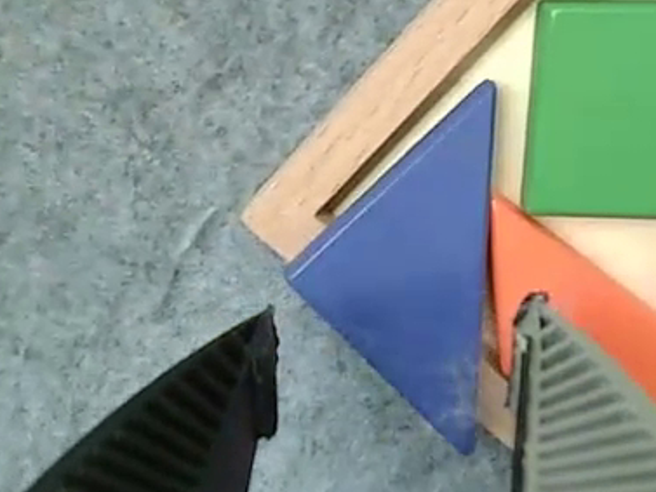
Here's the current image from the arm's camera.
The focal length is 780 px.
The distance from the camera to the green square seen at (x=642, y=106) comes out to 12.7 cm.
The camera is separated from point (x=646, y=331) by 14.3 cm.
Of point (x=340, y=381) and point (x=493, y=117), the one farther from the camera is point (x=340, y=381).
